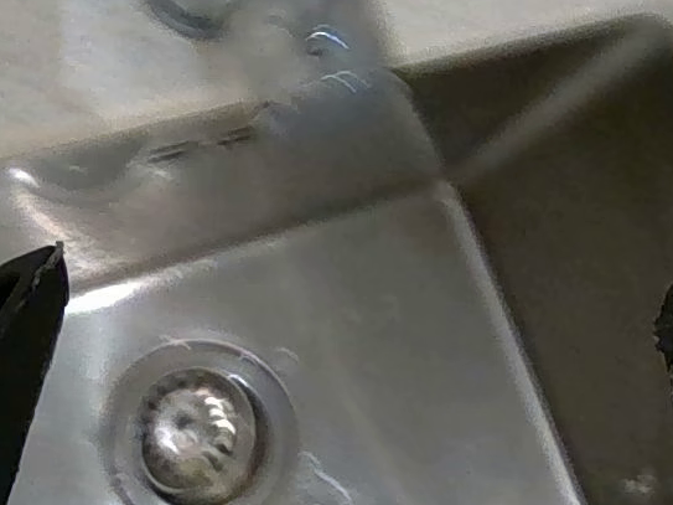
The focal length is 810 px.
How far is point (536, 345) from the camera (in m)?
0.584
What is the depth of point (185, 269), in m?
0.525
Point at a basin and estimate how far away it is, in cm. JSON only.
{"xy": [394, 258], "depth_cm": 57.0}
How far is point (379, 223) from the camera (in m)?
0.575
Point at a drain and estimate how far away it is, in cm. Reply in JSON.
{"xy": [202, 438], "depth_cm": 48.8}
